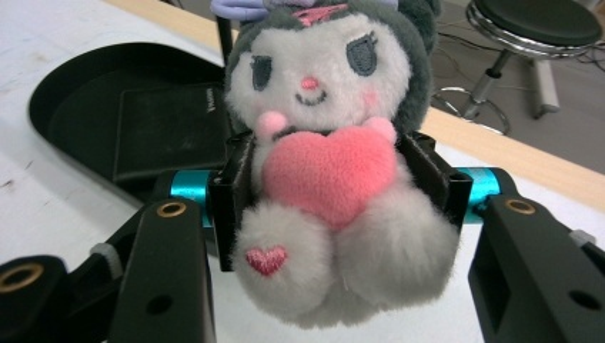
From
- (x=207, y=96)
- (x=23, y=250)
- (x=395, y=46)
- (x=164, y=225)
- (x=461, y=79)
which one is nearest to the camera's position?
(x=164, y=225)

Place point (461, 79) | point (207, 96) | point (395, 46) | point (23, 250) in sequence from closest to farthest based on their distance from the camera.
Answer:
point (395, 46) < point (23, 250) < point (207, 96) < point (461, 79)

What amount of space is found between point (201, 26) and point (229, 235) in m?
0.411

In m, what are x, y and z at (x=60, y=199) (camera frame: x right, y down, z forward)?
(-0.192, 0.022, 0.245)

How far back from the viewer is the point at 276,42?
103 mm

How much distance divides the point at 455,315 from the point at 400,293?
0.594 ft

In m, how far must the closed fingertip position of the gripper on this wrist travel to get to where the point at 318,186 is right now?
0.034

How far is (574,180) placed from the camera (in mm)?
308

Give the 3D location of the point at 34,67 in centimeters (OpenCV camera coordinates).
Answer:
(-29.3, -11.3, 33.7)

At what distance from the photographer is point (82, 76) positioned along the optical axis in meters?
0.317

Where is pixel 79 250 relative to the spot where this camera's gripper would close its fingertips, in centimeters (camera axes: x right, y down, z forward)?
(-17.0, 5.1, 11.0)

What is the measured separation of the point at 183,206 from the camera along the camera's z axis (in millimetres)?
75

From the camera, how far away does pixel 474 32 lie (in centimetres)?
174.6

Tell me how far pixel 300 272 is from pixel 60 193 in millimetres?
262

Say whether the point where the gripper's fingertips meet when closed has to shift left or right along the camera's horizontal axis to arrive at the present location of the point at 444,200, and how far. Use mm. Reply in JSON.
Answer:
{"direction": "right", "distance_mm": 29}

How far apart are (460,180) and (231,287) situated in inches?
7.04

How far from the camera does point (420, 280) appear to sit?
7.0 cm

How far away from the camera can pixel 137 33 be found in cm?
39.0

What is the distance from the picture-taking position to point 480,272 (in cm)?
7.8

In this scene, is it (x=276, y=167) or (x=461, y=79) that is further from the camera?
(x=461, y=79)

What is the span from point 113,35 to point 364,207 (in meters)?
0.436

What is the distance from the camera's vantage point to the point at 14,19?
1.284 feet

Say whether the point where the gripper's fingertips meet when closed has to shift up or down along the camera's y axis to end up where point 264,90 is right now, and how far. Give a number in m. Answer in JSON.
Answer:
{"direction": "up", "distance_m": 0.033}

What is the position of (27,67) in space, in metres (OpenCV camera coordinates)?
(-0.300, -0.113, 0.337)

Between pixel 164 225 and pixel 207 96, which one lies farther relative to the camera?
pixel 207 96

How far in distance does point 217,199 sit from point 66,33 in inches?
17.32

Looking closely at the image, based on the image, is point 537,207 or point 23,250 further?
point 23,250
